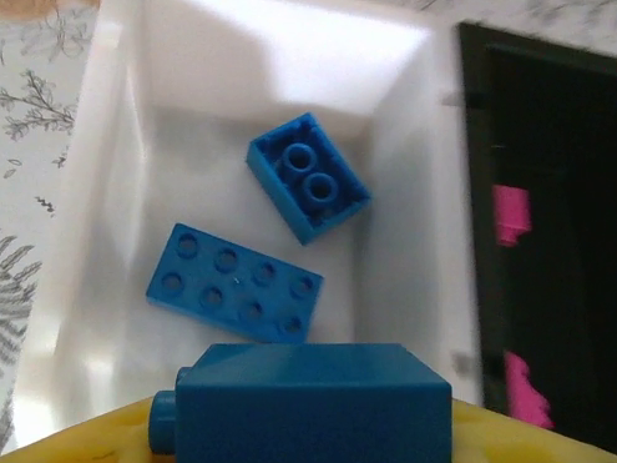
Question: Find the left/right offset of the white tray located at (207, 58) relative to the tips of the gripper. No need to be exact.
Answer: 34 millimetres to the left

Question: Alignment to the black container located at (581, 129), two components please: lateral and vertical. No need to be exact.
Answer: 133 millimetres to the right / 22 millimetres up

Question: sideways move needed to align with the blue brick located at (221, 282)? No need to be exact.
Answer: 29 millimetres to the left

Question: whats the distance to the blue lego located at (307, 442) from the gripper fingers
No need to be exact.
Answer: 32 millimetres

Question: In the approach direction, what's the distance between the fingertips and the white tray? No need to be exact.
Answer: 129 millimetres

